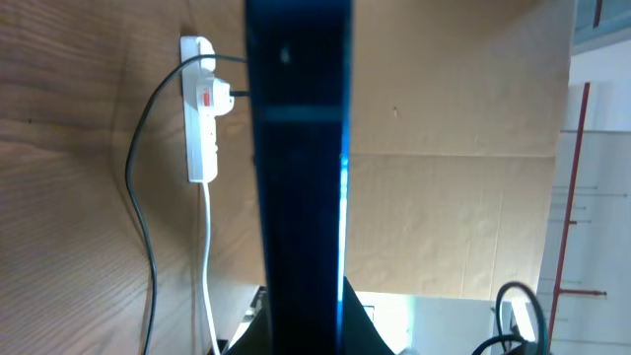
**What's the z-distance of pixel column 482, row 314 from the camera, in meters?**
It's 3.085 meters away.

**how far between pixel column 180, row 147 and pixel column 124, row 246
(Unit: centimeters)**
~16.0 centimeters

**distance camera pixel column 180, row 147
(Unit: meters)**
About 0.445 meters from the camera.

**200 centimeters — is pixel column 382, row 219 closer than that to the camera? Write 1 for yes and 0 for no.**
1

